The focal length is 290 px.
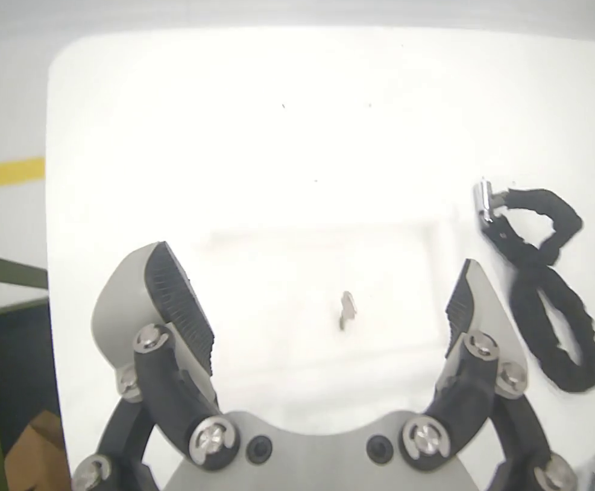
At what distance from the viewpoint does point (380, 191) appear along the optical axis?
0.32 metres

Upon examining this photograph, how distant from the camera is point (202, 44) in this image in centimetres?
33.2

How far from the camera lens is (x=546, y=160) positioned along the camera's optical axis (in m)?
0.36

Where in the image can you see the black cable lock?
(549,288)

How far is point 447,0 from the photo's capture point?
4.964 feet

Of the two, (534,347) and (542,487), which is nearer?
(542,487)

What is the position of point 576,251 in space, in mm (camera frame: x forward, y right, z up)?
(332, 358, -7)

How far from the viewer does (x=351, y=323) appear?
0.863ft

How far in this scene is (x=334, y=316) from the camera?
0.863 feet

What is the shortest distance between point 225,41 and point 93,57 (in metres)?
0.14

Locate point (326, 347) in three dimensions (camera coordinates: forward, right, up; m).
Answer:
(0.256, 0.026, -0.090)

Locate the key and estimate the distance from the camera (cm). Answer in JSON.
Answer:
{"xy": [348, 310], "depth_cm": 26.5}

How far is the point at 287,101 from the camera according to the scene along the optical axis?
32.8 centimetres

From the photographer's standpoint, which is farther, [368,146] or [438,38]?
[438,38]

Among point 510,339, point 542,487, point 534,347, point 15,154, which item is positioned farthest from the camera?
point 15,154

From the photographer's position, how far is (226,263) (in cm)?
26.4

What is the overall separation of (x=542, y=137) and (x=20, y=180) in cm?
156.0

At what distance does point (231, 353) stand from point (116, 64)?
1.070 ft

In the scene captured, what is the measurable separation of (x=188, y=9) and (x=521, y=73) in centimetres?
150.6
